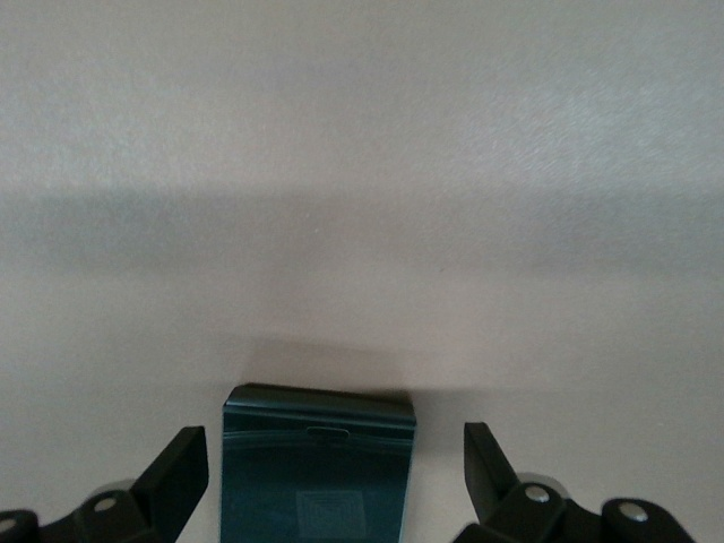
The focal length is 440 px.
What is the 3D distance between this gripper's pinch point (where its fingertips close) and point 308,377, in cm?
2.4

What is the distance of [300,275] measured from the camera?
166 millimetres

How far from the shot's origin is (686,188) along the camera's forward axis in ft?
0.51

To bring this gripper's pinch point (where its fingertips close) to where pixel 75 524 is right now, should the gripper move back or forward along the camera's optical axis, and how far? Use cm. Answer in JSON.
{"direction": "back", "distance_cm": 6.6}

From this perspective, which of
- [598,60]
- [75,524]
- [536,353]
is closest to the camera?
[75,524]

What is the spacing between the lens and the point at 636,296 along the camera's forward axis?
0.16 m

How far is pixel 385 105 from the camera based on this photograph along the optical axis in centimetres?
15.3

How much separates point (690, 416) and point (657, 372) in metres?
0.02

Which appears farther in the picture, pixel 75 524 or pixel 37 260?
pixel 37 260

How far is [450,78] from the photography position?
0.15 metres

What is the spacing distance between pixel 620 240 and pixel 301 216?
11.8 cm

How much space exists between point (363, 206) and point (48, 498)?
184mm

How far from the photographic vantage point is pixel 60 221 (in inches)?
6.45

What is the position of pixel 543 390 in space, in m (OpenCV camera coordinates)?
(0.070, 0.046, 0.172)

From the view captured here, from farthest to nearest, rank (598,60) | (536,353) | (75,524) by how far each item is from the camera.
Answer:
(536,353), (598,60), (75,524)

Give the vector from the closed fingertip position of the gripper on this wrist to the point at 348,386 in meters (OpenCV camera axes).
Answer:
(0.004, -0.015, 0.011)

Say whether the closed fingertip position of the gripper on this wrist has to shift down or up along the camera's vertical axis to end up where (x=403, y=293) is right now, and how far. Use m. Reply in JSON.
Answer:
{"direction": "up", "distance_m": 0.052}

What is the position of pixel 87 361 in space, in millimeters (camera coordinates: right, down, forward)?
(-111, 35, 174)

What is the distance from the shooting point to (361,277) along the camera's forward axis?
0.17m

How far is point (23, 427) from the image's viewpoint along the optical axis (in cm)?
18.1

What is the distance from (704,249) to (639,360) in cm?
4.7

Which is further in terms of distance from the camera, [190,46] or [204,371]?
[204,371]

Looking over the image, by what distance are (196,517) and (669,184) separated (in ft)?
0.76

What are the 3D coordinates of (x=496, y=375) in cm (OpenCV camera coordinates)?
(5.1, 4.0, 17.1)

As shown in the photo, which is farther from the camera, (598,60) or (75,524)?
(598,60)

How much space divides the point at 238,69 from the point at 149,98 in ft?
0.11

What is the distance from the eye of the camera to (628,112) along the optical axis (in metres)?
0.15
